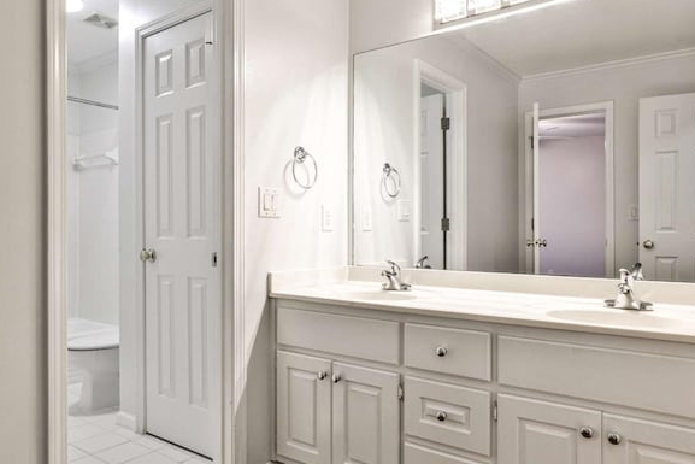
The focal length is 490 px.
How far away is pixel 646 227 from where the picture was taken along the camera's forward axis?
1.79 meters

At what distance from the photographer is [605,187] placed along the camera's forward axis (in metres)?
1.87

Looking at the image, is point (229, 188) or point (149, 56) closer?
point (229, 188)

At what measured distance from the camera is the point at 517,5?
2069mm

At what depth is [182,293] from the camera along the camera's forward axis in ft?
7.74

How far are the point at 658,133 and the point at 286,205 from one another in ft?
4.81

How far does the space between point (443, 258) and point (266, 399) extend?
3.28ft

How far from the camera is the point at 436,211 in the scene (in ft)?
7.53

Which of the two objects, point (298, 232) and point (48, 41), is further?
point (298, 232)

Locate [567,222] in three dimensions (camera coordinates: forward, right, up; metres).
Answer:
(1.96, 0.89, 0.04)

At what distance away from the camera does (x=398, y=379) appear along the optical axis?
168 centimetres

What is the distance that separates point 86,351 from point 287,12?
2220mm

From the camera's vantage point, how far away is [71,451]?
2.33 metres

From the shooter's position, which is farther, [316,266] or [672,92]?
[316,266]

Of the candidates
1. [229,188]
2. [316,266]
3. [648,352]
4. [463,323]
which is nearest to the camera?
[648,352]

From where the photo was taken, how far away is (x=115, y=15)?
3296 mm

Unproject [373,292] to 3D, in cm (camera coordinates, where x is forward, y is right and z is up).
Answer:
(215, 12, -27)

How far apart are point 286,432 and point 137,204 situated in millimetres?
1398

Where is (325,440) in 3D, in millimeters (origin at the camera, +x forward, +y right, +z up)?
(1866, -83, -803)

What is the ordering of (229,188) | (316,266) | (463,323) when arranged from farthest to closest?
1. (316,266)
2. (229,188)
3. (463,323)

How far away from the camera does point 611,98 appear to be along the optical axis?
1.87m

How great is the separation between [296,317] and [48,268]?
3.01ft

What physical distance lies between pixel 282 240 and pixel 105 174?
2510 mm
